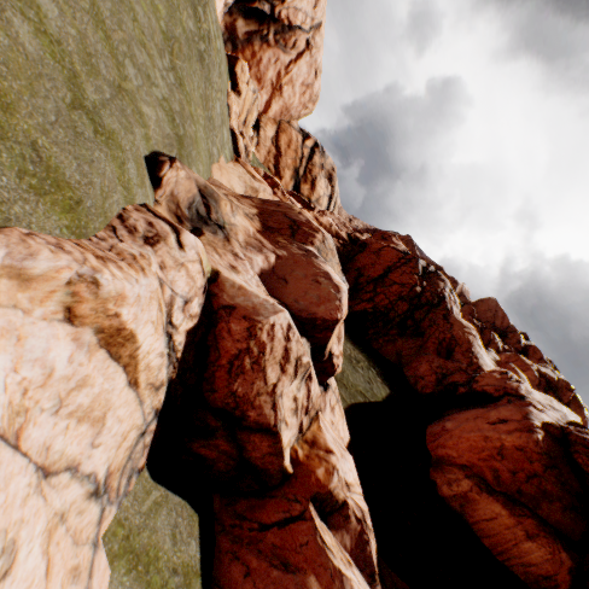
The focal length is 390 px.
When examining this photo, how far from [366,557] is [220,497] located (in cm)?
532

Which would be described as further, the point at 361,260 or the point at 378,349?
the point at 361,260

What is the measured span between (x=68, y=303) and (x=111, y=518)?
506cm

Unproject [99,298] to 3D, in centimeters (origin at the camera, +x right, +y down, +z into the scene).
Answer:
(-356, 4, 753)

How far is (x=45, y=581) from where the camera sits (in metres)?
6.82

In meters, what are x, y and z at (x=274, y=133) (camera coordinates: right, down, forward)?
(-2.82, -24.35, 56.65)

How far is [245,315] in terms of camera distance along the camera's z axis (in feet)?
40.3

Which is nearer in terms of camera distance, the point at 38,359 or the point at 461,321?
the point at 38,359

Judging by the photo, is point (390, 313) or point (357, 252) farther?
point (357, 252)

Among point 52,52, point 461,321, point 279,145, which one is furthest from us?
point 279,145

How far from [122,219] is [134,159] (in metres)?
2.55

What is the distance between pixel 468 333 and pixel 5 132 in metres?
37.6

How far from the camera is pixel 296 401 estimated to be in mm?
13992

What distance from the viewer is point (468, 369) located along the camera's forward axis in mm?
33029

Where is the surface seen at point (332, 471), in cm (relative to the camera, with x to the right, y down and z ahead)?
(143, 619, 1420)

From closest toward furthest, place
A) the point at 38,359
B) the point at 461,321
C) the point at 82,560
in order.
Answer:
the point at 38,359 → the point at 82,560 → the point at 461,321

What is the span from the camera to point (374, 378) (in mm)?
28410

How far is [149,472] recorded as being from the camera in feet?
35.6

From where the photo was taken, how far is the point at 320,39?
51.1 meters

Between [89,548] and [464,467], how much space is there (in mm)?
19589

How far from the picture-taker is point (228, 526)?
1234 cm

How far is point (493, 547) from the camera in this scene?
19.1 metres

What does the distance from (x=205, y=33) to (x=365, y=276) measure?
2499 centimetres
